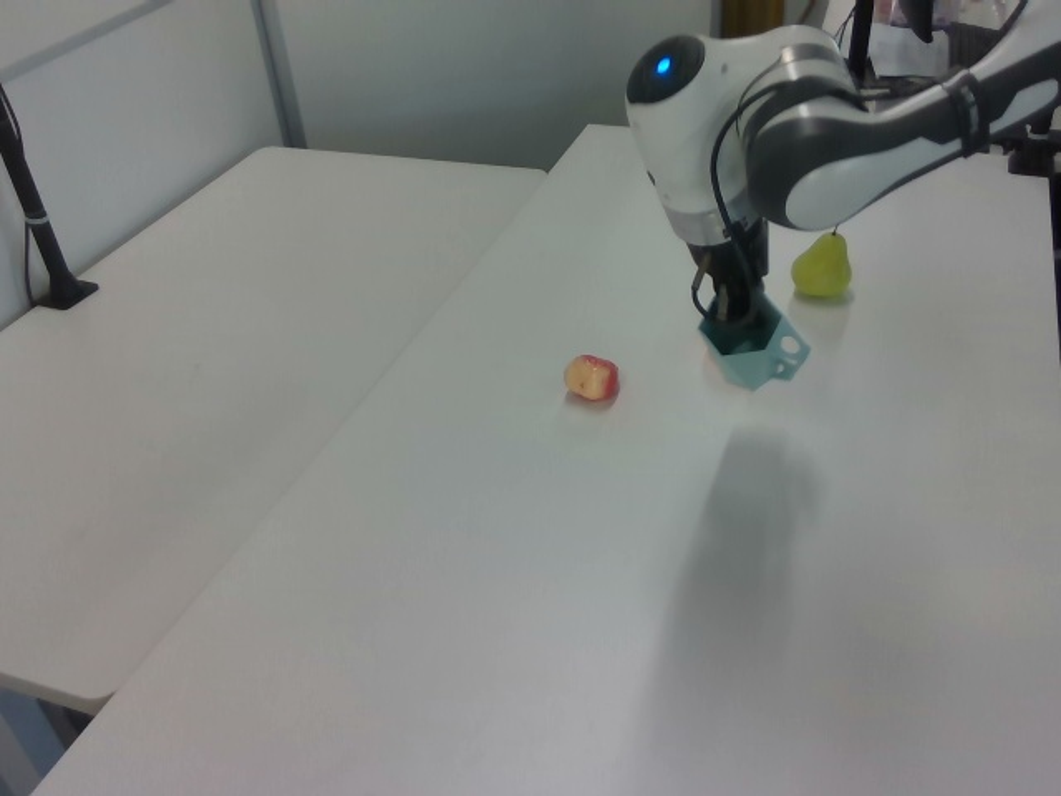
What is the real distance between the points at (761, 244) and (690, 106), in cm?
20.3
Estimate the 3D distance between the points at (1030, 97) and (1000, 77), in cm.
3.0
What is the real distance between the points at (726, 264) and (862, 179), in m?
0.209
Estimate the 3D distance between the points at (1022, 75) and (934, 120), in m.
0.066
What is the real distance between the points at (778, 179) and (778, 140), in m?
0.029
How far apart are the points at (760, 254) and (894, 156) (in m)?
0.218
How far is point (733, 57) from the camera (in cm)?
79.5
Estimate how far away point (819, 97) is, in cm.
76.6
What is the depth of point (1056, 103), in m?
0.748
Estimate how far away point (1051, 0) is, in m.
0.722
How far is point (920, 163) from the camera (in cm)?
76.0
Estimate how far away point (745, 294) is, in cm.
101.0
